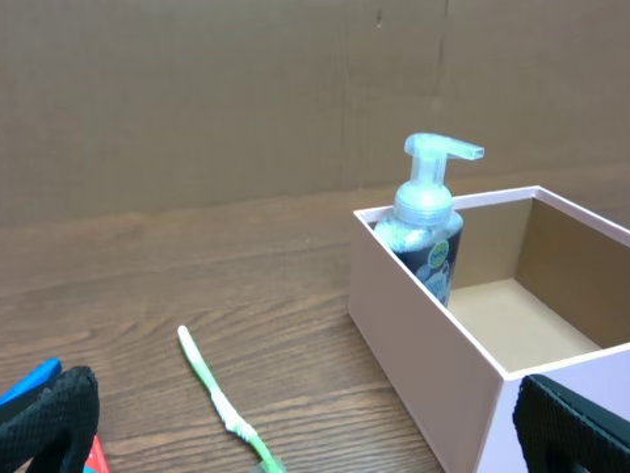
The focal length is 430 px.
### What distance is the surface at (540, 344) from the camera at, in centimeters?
Maybe 35.8 cm.

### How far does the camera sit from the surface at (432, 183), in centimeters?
Approximately 30.5 cm.

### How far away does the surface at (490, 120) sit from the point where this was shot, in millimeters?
Estimated at 668 mm.

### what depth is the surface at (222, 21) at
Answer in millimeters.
The surface at (222, 21) sits about 504 mm away.

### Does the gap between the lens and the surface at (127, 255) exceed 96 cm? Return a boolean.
false

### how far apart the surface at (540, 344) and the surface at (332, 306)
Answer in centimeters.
About 18.0 cm, straight-line.

